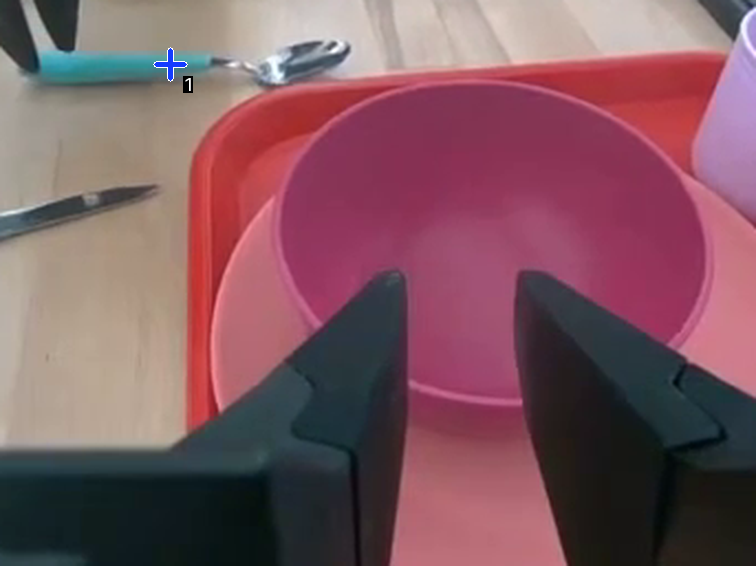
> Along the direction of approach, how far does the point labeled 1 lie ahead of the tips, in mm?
335
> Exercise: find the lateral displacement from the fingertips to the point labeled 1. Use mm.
left 147
